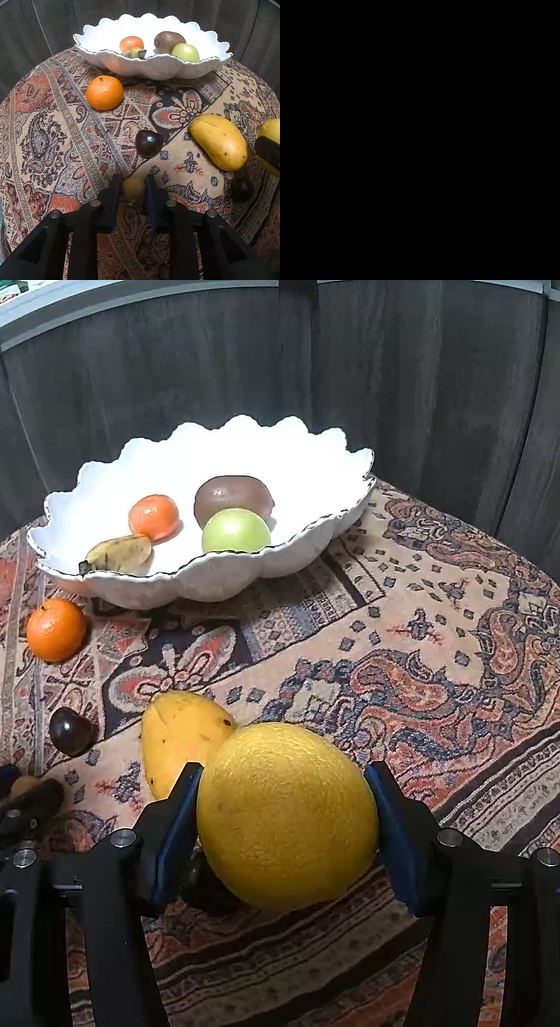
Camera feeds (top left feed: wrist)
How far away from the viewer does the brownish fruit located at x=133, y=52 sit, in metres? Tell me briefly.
Roughly 0.132 m.
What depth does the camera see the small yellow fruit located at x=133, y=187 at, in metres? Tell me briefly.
0.108 m.
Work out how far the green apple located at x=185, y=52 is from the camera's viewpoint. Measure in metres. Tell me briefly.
About 0.161 m.
